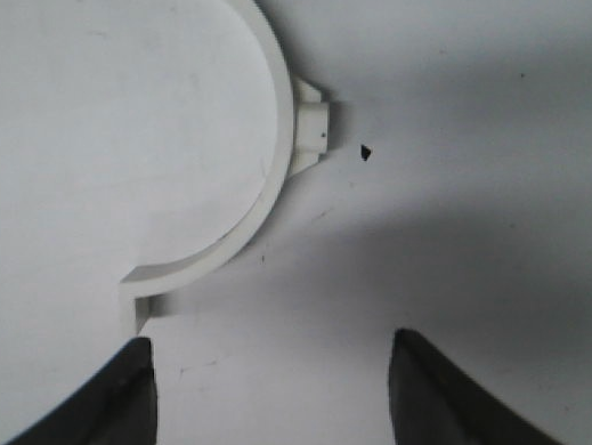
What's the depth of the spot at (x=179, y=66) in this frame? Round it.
Approximately 8 inches.
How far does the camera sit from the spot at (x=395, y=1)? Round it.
I'd say 8 inches.
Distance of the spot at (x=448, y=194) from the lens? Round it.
The spot at (x=448, y=194) sits about 9 inches away.
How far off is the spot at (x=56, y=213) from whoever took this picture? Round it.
Roughly 9 inches from the viewpoint.
